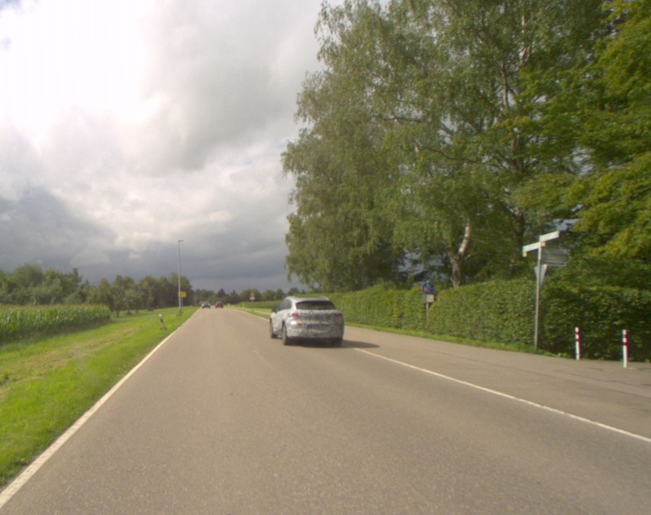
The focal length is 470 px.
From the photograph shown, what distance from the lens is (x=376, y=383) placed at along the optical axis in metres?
9.46

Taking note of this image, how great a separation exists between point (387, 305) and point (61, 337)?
18492 mm

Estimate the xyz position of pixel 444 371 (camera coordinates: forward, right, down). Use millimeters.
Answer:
(11593, 2487, 2622)

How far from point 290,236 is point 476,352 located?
1238 inches

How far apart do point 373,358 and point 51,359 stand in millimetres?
10073

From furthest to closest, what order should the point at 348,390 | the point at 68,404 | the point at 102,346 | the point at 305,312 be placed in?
the point at 102,346 → the point at 305,312 → the point at 348,390 → the point at 68,404

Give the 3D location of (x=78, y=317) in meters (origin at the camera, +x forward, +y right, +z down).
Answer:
(28.15, -16.38, 3.88)

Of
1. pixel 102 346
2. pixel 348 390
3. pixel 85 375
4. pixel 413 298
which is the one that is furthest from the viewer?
pixel 413 298

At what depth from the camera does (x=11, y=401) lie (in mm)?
7194

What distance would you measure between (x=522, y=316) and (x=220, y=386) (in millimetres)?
12227

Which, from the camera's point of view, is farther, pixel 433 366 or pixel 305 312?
pixel 305 312

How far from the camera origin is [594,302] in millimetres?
17842

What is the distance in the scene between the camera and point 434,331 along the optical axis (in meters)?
23.3

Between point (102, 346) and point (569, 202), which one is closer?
point (569, 202)

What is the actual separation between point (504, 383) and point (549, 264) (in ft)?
27.8

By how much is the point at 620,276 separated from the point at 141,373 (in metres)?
16.3

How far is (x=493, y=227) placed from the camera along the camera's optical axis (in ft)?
75.5

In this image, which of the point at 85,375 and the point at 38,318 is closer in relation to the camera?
the point at 85,375

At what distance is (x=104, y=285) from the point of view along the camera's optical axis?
57.1 m

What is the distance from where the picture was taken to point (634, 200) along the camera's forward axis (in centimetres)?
1108

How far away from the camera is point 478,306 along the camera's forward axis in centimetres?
2005

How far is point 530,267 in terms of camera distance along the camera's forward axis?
2130 centimetres

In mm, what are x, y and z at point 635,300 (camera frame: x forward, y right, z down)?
(18026, 9208, 1522)
